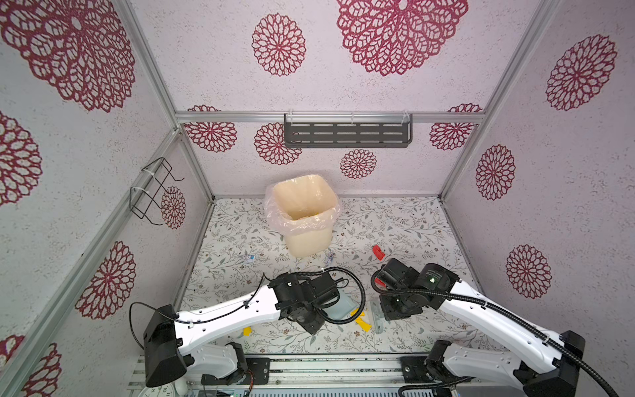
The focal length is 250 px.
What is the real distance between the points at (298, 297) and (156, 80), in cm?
85.7
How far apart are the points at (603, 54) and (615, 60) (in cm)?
4.0
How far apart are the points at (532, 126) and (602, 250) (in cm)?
40.9
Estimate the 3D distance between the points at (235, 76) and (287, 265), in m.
0.712
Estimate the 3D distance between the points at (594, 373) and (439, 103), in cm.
87.1
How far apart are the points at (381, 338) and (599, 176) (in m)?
0.722
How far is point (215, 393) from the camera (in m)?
0.725
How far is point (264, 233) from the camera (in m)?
1.097
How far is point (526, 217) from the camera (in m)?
0.808
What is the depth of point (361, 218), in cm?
115.4
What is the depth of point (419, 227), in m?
1.126
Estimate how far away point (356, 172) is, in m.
1.190
